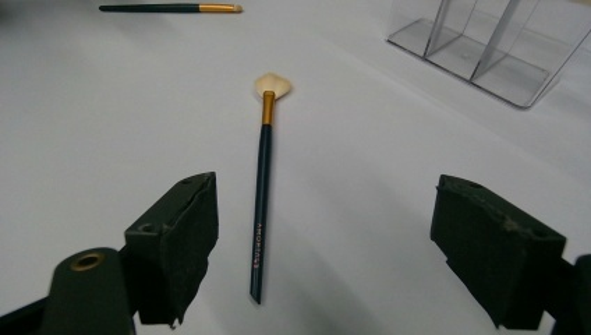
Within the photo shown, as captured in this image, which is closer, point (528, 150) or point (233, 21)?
point (528, 150)

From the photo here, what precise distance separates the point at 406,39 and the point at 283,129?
5.38 inches

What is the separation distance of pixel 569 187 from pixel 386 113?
0.11 m

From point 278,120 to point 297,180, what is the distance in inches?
2.04

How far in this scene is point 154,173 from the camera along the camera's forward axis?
185 mm

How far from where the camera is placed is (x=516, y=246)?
2.59 inches

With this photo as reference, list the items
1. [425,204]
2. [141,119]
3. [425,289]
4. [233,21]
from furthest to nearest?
[233,21], [141,119], [425,204], [425,289]

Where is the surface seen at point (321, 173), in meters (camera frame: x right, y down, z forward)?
(0.016, 0.003, 0.179)

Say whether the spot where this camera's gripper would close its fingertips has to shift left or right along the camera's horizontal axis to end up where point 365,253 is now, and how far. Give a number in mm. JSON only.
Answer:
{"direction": "right", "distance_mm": 26}

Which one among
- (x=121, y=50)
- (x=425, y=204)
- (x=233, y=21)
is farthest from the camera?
(x=233, y=21)

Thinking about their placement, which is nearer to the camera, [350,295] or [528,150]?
[350,295]

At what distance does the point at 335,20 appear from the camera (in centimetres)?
28.6

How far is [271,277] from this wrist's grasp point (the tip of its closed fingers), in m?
0.06

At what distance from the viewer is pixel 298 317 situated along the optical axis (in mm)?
133

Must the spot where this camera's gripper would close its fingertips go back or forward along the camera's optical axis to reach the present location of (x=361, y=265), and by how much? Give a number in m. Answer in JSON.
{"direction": "forward", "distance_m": 0.033}

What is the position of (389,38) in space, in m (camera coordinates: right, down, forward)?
(0.082, -0.111, 0.258)

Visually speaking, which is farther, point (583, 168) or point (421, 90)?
point (421, 90)

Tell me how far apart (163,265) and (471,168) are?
0.573 ft

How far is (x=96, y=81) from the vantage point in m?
0.24

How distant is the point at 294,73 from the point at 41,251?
0.20m

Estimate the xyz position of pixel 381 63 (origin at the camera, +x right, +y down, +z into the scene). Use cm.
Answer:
(7.0, -8.4, 24.1)

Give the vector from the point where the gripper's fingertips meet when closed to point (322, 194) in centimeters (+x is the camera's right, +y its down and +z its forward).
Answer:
(0.7, 0.6, 5.8)

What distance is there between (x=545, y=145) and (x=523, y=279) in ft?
0.53

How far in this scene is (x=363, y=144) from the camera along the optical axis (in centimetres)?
19.1

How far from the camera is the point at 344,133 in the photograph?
197 millimetres

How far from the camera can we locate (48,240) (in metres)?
0.16

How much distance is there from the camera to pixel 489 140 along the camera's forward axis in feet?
0.62
